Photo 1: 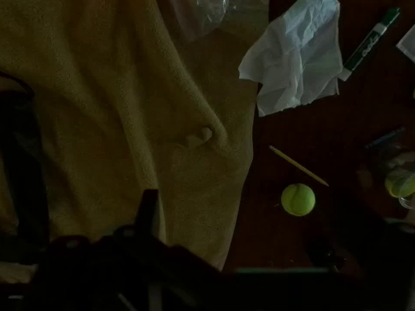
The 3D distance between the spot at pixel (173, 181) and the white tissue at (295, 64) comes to 29.6 centimetres.
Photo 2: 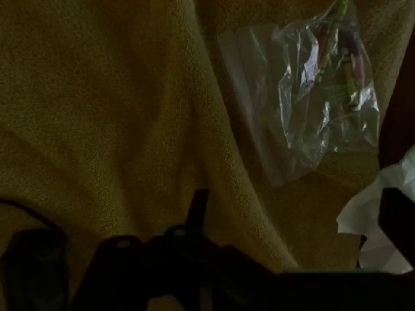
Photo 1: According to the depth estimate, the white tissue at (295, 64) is 50.2 centimetres from the camera.
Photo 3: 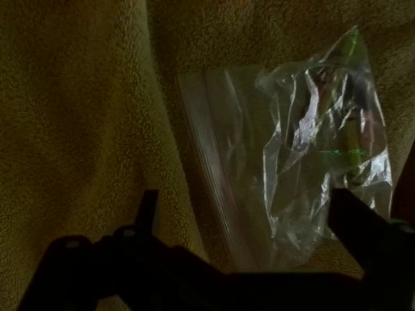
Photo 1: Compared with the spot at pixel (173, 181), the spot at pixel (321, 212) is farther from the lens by 9.9 centimetres.
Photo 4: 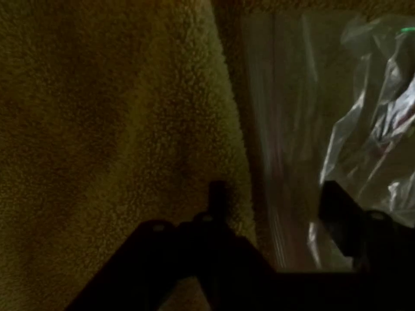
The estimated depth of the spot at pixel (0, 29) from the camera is 16.6 centimetres.
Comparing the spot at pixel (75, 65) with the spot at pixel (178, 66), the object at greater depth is the spot at pixel (75, 65).
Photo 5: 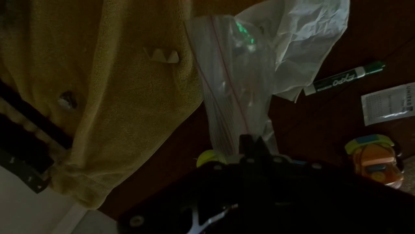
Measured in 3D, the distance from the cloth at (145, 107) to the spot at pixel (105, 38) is 15.1 centimetres.
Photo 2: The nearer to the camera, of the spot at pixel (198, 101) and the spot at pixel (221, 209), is the spot at pixel (198, 101).
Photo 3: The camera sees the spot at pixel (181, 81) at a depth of 23.6 centimetres.
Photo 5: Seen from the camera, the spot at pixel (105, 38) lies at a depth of 41.9 centimetres.
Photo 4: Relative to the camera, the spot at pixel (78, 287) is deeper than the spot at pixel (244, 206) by 3.4 centimetres.
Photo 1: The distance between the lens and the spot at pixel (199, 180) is 61.5 centimetres.
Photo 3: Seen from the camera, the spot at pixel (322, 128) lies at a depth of 23.8 centimetres.
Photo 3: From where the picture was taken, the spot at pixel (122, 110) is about 20.8 centimetres away.
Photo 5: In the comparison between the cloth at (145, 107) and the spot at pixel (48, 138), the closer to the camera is the cloth at (145, 107).
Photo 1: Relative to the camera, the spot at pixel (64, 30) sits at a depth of 43.7 centimetres.
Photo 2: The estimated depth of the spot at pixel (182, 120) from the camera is 32.8 centimetres.
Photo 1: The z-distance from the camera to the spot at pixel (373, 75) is 55.1 centimetres.
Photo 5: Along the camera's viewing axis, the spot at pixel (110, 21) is 40.4 centimetres out.
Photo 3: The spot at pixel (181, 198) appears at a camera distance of 22.6 centimetres.
